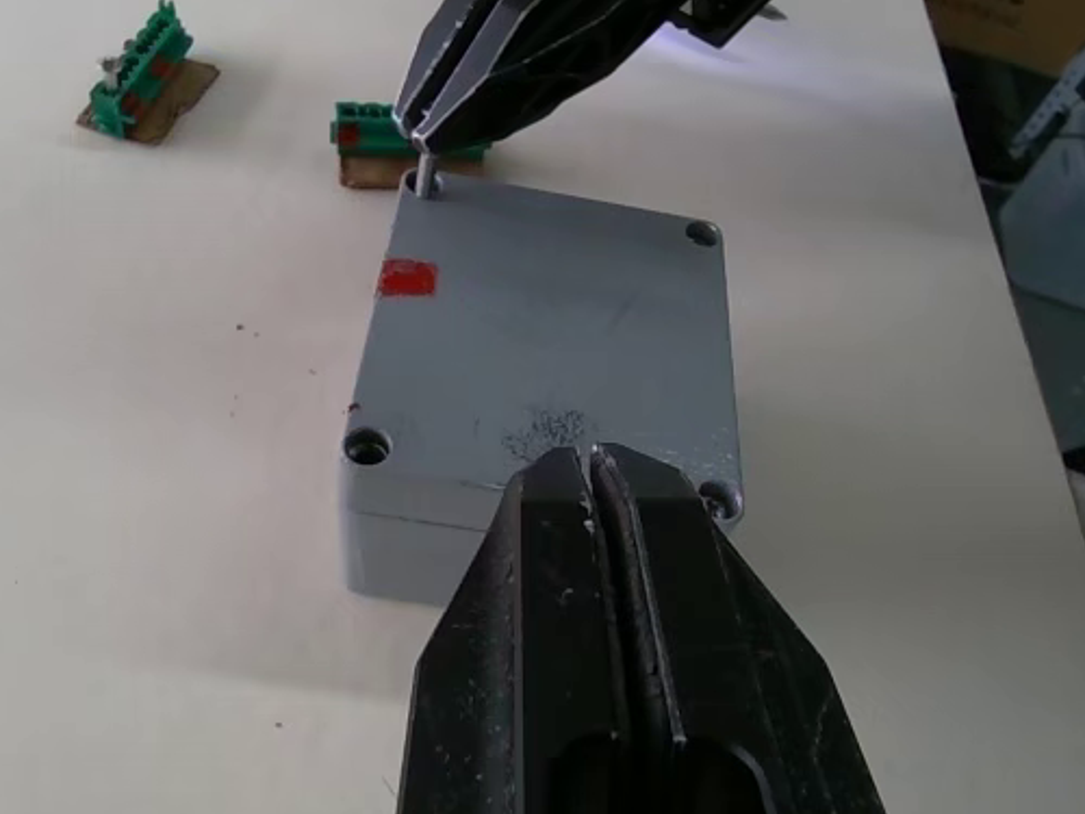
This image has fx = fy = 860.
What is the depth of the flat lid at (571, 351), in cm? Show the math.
Actual size: about 7.0 cm
Edges: (365, 351), (730, 351)
Size in the image = 730 - 365 = 365 px
Depth = focal length * actual size / size in the image = 860 * 7.0 / 365 = 16.5 cm
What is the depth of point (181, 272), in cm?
23.3
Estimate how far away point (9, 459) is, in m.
0.196
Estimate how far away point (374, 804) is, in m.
0.166
